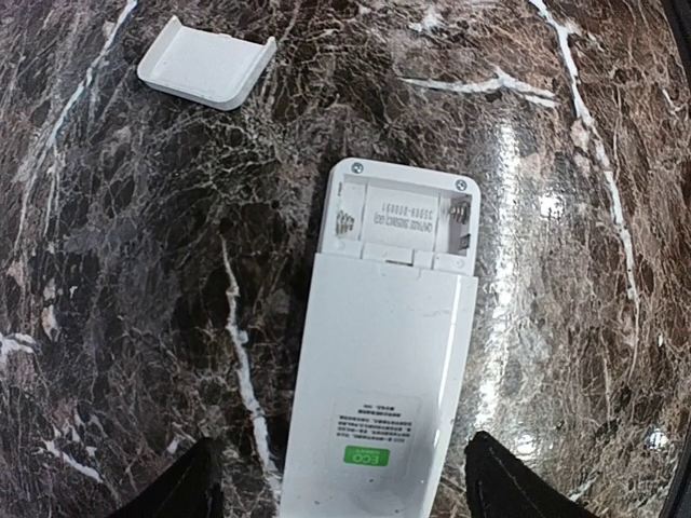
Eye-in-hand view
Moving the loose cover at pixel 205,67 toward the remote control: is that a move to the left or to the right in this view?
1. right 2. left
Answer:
1
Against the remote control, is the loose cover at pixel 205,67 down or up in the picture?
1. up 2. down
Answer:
1
